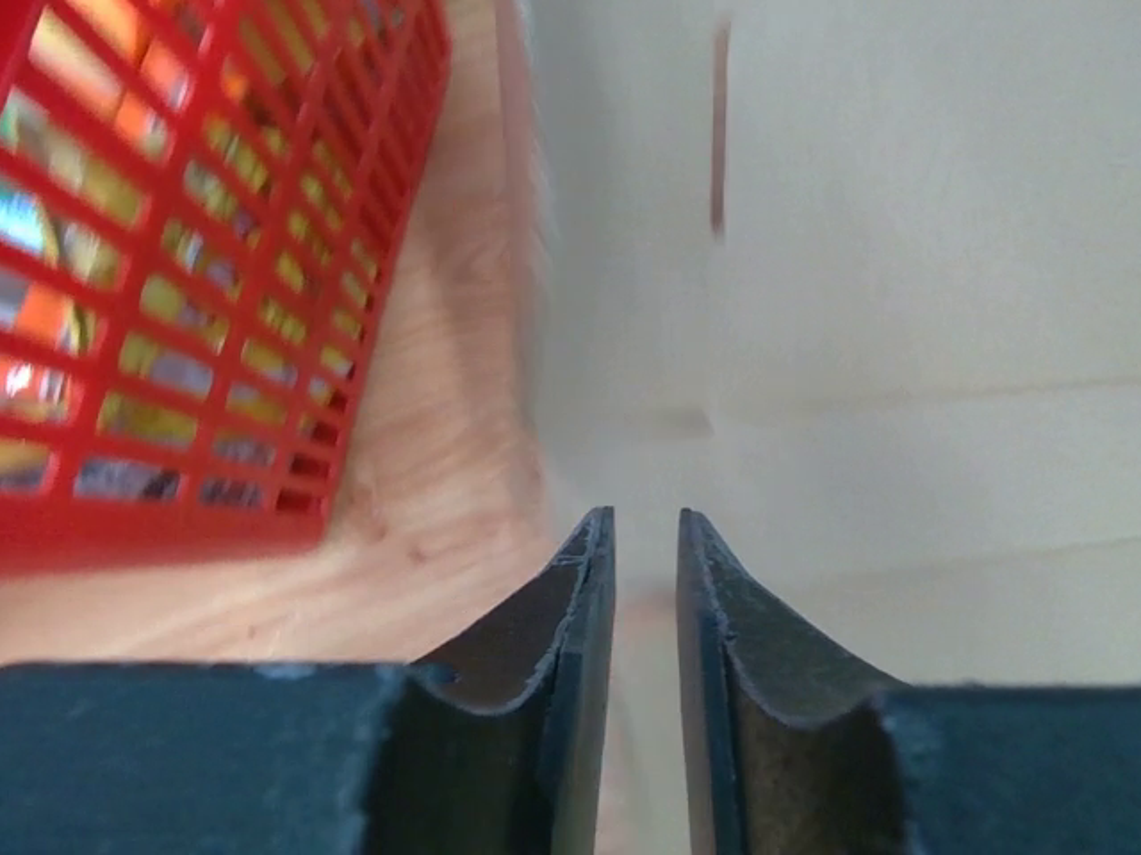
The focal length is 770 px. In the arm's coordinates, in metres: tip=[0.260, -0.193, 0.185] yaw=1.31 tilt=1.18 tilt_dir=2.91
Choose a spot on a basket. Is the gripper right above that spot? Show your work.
Basket: at (157, 152)
Where the gripper would land: (678, 596)
Error right in the image ≈ -0.117 m
Error up in the image ≈ 0.089 m
Image right, in the arm's axes = (cos(yaw), sin(yaw)) = (cos(1.31), sin(1.31)) = (0.258, 0.966)
Image up, in the arm's axes = (-sin(yaw), cos(yaw)) = (-0.966, 0.258)
Move = error right × image right + error up × image up = -0.117 × (0.258, 0.966) + 0.089 × (-0.966, 0.258) = (-0.116, -0.090) m
Goal = tip + move = (0.260, -0.193) + (-0.116, -0.090) = (0.144, -0.283) m
Distance to move = √((-0.116)² + (-0.090)²) = 0.147 m
Lined up (within 0.02 m)? 0.147 ≥ 0.02, so no
